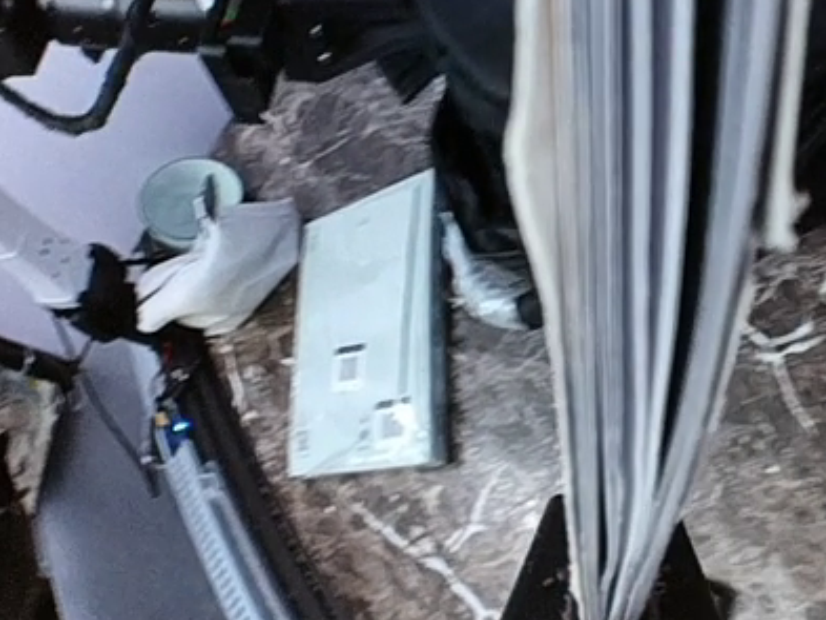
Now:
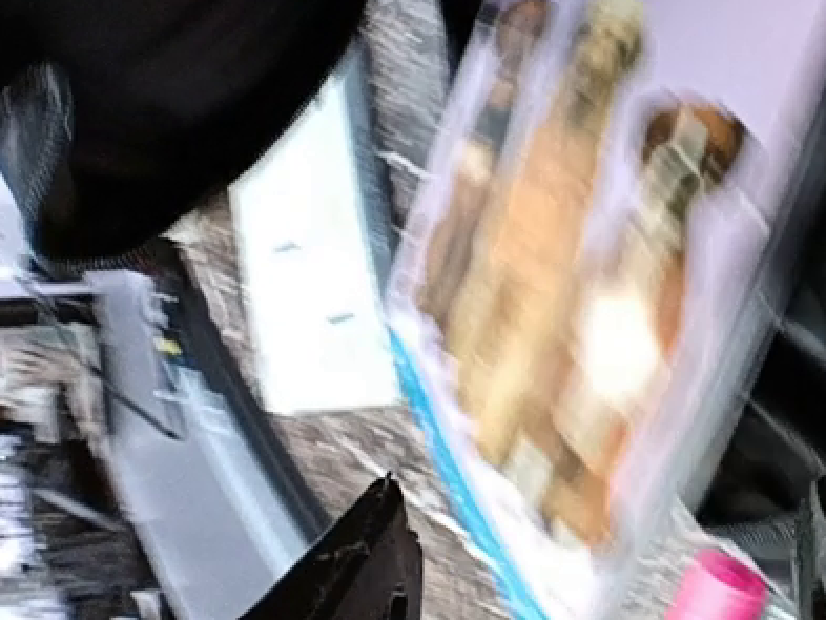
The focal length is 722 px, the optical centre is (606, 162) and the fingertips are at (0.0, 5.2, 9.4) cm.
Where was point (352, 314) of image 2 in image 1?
[404, 398]
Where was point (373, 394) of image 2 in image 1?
[408, 462]
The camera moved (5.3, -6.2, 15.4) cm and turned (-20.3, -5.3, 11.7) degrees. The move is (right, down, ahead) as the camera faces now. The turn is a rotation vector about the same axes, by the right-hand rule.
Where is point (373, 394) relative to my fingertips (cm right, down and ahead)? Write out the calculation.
Match in image 1: (408, 462)
Lens distortion: too large to triangulate
Estimated depth ≈ 32.1 cm
Right of the camera ≈ -11.2 cm
Down from the camera ≈ 11.1 cm
Offset = (right, down, depth) − fingertips = (-11.2, 11.1, 32.1) − (0.0, 5.2, 9.4) = (-11.2, 5.9, 22.7) cm
If I closed now, would that point be between the fingertips? no
